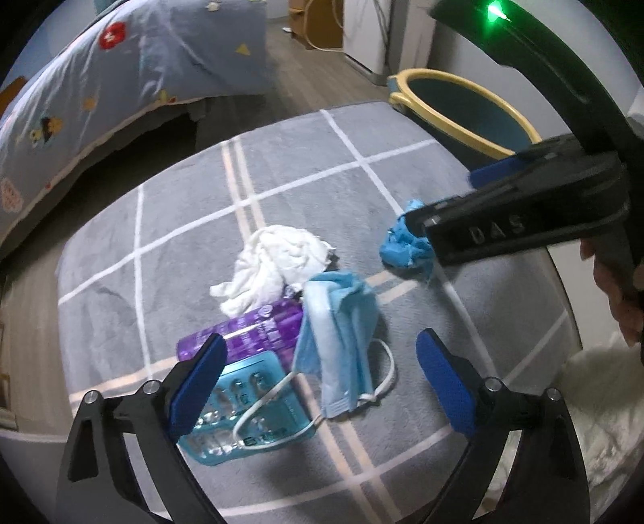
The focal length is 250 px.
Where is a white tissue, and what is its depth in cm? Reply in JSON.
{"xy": [278, 257], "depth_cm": 17.2}
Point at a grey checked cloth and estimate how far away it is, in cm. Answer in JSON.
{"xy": [338, 173], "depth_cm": 23.0}
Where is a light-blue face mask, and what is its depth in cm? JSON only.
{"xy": [341, 306], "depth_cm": 11.8}
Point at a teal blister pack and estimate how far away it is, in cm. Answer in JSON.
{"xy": [244, 381], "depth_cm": 13.2}
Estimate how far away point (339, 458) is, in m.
0.128
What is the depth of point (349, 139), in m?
0.252
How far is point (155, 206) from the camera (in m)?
0.219
